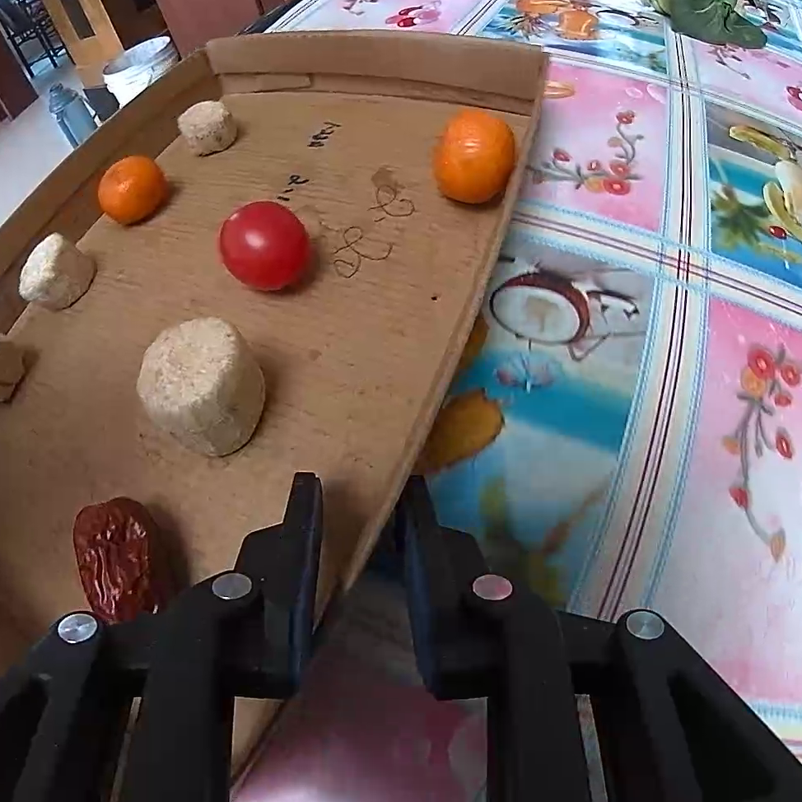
### In the real world, how wide is the red tomato?
3.2 cm

### The dried red date or the shallow cardboard tray: which one is farther away from the camera?
The shallow cardboard tray

### Measure the straight-line distance from the shallow cardboard tray at (278,53) to the flowered tablecloth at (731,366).
26.2 cm

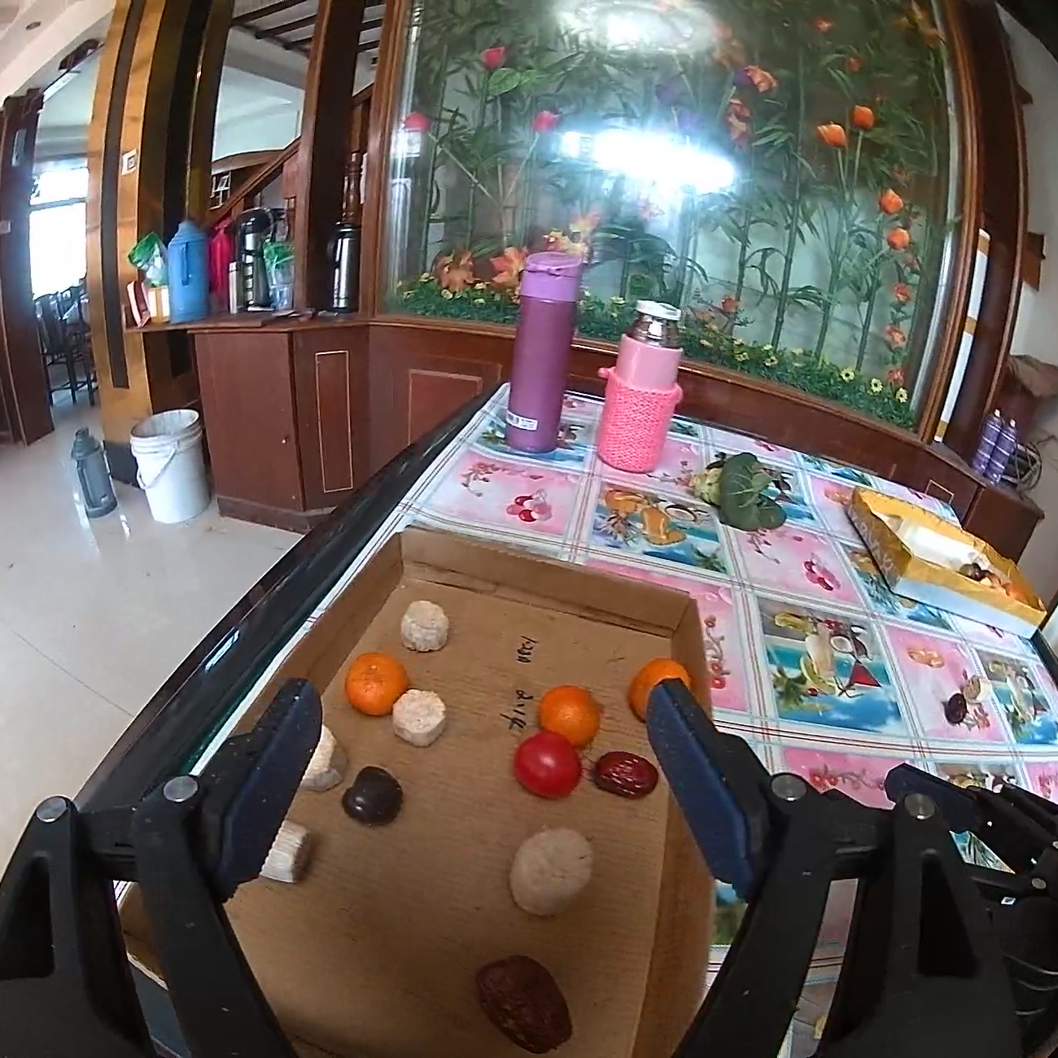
### The purple flask or the dark fruit: which one is farther away from the camera?
The purple flask

### Measure the straight-line distance from the purple flask at (543,359) to the red tomato at (547,763).
41.8 cm

